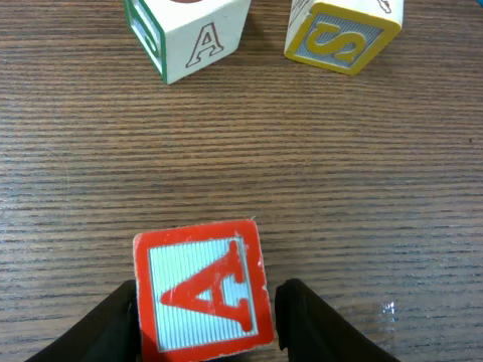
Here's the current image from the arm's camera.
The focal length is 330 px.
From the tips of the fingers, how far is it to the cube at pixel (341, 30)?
Approximately 9.4 centimetres

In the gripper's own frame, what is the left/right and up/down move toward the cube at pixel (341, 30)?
Right by 4.2 centimetres, then up by 7.0 centimetres

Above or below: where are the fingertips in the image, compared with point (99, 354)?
Above

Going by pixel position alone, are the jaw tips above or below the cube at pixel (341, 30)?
Below

